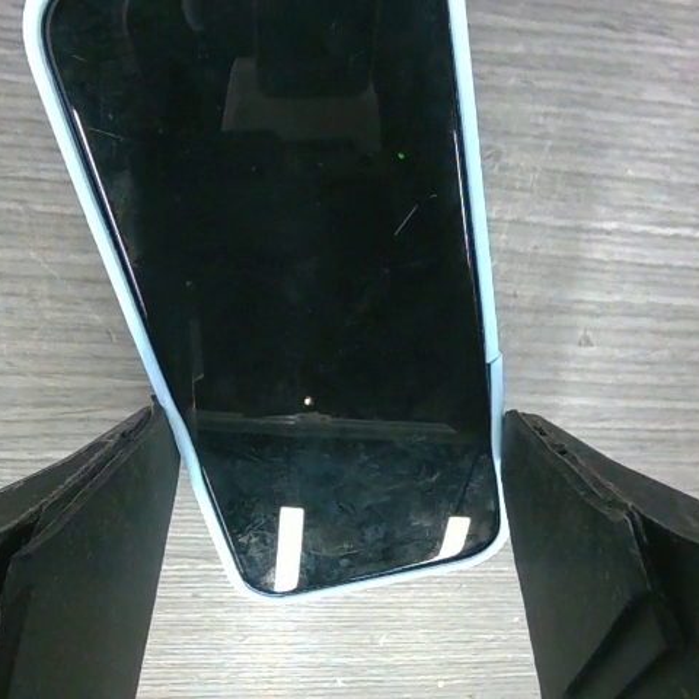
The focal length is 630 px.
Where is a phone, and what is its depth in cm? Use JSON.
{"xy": [262, 120], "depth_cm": 11.3}
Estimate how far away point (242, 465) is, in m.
0.145
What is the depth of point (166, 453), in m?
0.136
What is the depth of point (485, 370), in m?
0.141
